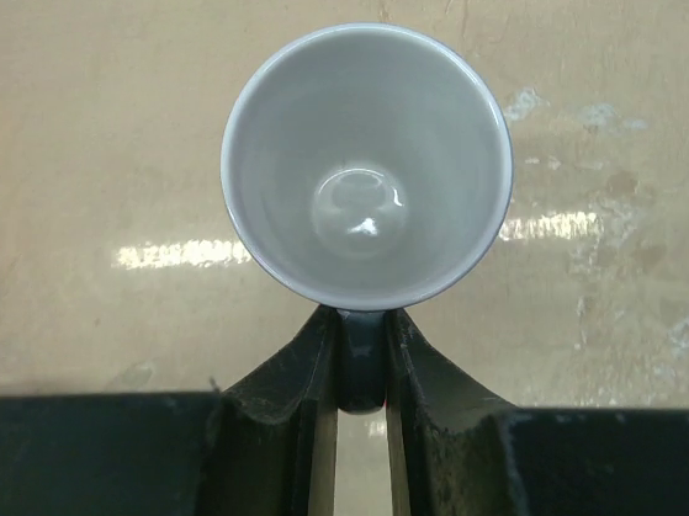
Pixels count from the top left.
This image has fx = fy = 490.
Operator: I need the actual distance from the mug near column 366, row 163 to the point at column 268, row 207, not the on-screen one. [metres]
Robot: About 0.038 m apart.
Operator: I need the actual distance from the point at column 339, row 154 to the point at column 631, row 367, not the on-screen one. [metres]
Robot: About 0.186 m apart.
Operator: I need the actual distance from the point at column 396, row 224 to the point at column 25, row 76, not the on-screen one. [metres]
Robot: About 0.248 m apart.
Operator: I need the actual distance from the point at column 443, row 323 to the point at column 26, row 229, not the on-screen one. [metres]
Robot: About 0.233 m apart.
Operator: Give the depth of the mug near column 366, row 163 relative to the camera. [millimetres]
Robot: About 146 mm.
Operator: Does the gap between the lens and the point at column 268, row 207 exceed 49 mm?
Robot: yes
